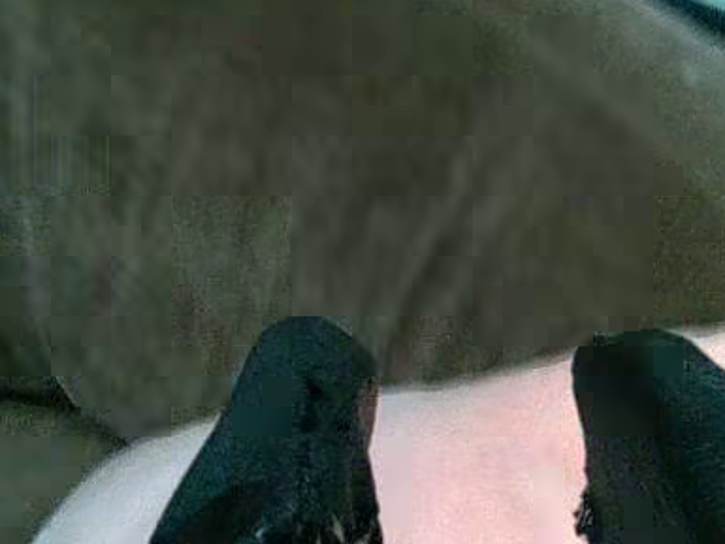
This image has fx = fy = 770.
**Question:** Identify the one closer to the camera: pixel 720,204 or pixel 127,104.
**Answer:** pixel 720,204

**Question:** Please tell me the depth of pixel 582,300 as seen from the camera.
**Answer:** approximately 26.9 centimeters

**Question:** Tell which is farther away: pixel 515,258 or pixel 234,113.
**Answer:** pixel 234,113

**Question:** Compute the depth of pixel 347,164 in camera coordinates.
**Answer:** approximately 32.6 centimeters

